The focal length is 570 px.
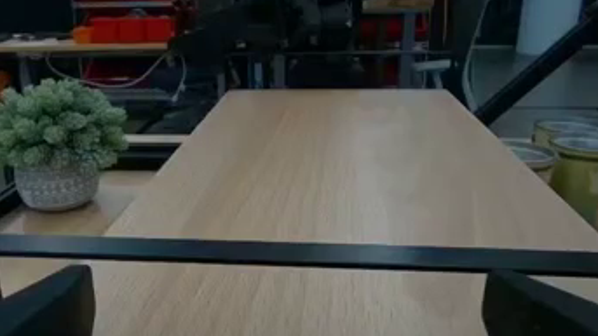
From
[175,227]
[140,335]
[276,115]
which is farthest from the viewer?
[276,115]

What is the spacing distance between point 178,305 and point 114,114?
50.6cm

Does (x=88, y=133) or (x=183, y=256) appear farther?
(x=88, y=133)

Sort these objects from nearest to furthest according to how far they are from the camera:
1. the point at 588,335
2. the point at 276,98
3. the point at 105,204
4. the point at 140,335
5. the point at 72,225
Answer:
the point at 588,335
the point at 140,335
the point at 276,98
the point at 72,225
the point at 105,204

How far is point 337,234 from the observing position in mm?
226

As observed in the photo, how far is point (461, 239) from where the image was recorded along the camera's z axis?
8.72 inches

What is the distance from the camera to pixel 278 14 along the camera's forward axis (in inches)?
21.06

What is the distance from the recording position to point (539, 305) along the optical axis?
0.094 m

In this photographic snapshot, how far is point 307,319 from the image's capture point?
6.66 inches

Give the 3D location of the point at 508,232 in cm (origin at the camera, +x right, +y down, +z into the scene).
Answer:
(8.1, 2.6, 22.7)

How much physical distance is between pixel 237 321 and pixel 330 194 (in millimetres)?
109

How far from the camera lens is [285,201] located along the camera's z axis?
0.849 ft

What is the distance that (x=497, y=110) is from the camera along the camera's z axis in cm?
74.1

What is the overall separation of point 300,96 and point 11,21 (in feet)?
11.885

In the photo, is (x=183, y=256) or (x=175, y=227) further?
(x=175, y=227)

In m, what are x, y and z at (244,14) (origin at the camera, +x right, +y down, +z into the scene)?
(-0.051, -0.142, 0.531)

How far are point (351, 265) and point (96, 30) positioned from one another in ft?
10.673

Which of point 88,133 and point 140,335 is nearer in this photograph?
point 140,335

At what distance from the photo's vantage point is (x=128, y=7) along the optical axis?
11.212ft

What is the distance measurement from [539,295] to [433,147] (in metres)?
0.249

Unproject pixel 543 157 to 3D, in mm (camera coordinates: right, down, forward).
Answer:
(207, -8, 502)

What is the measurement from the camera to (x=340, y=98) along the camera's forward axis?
1.566 ft

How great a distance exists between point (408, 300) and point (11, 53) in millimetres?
3436
